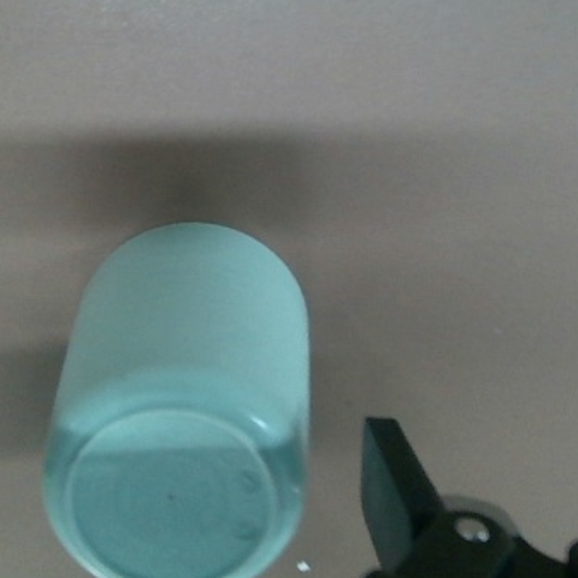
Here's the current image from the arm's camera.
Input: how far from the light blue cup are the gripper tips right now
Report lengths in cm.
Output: 3.3 centimeters
